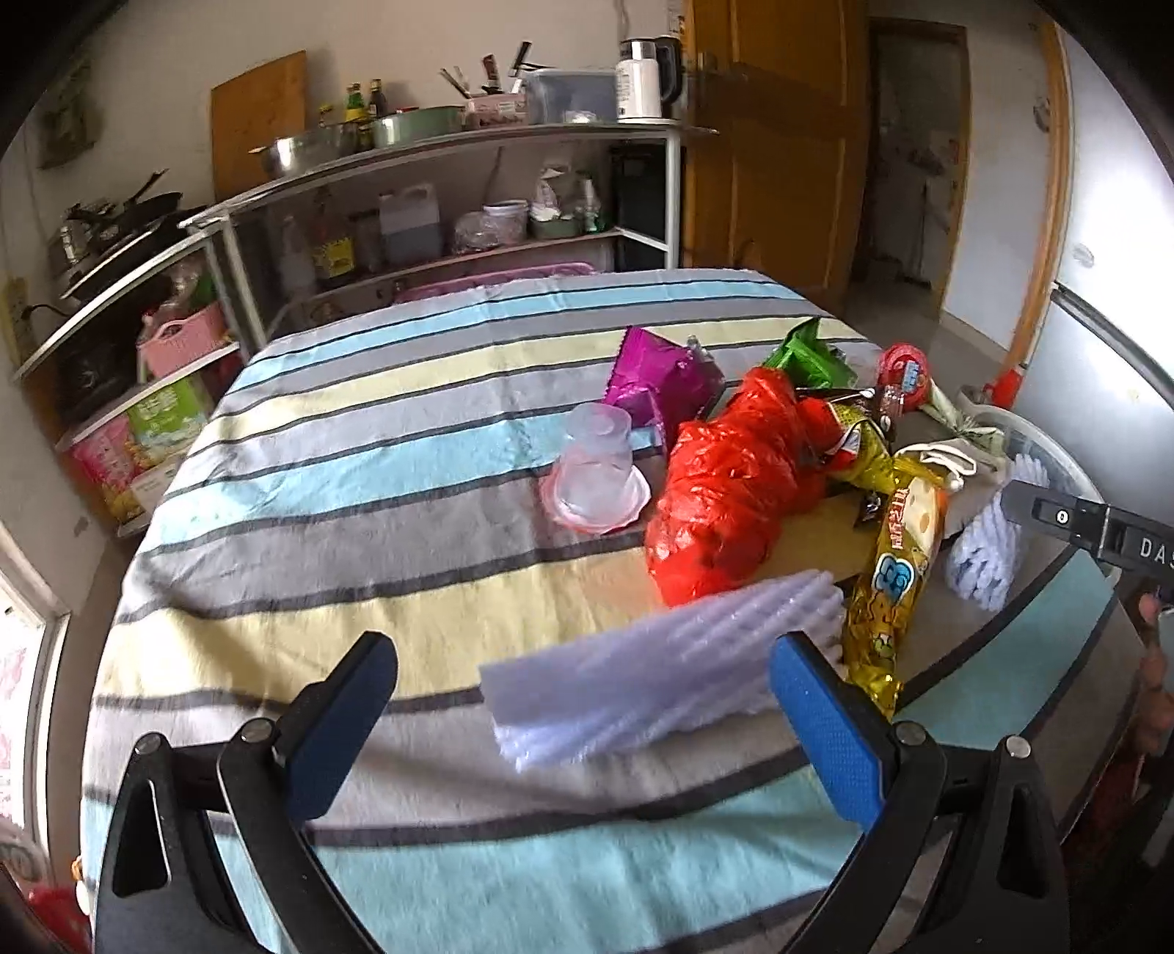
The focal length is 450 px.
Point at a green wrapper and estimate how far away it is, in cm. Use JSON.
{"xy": [805, 359], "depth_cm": 20.6}
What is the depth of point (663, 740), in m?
0.122
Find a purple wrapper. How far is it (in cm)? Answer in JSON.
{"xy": [662, 382], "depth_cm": 19.9}
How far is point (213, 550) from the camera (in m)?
0.179
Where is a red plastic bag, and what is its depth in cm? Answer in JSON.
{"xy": [735, 478], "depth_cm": 13.7}
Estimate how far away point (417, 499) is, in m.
0.202
